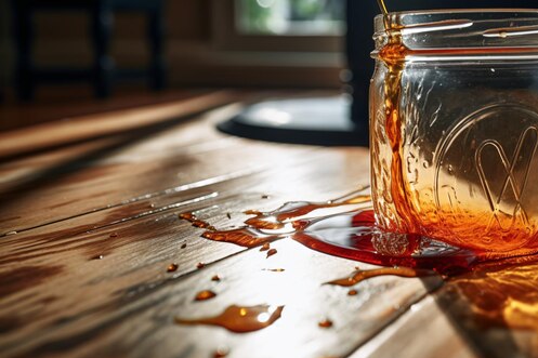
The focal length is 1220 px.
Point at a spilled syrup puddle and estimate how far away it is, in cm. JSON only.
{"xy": [345, 237], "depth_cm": 53.9}
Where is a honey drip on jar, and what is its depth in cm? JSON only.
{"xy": [394, 121], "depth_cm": 52.6}
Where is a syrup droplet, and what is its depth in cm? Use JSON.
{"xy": [240, 318], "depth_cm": 43.8}
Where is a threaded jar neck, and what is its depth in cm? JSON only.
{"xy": [474, 35], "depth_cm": 49.4}
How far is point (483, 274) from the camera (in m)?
0.485
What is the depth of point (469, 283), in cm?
47.4
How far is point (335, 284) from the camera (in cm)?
47.3
